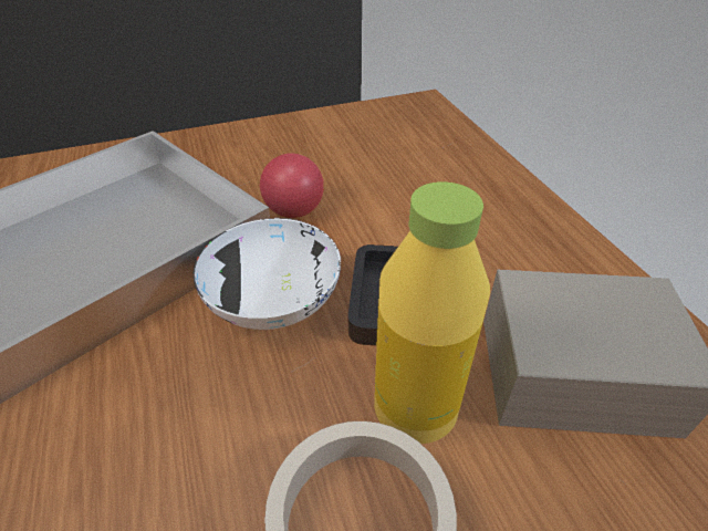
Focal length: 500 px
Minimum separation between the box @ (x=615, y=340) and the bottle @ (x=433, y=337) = 2.3 cm
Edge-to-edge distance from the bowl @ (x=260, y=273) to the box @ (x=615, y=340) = 10.6 cm
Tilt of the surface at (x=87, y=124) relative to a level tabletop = 90 degrees
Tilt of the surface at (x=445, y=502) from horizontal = 0 degrees
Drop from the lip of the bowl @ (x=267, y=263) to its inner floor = 3.6 cm
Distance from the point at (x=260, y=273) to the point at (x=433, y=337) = 20.2 cm
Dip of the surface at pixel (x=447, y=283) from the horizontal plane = 67 degrees
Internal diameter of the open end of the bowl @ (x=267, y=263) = 10.1 cm
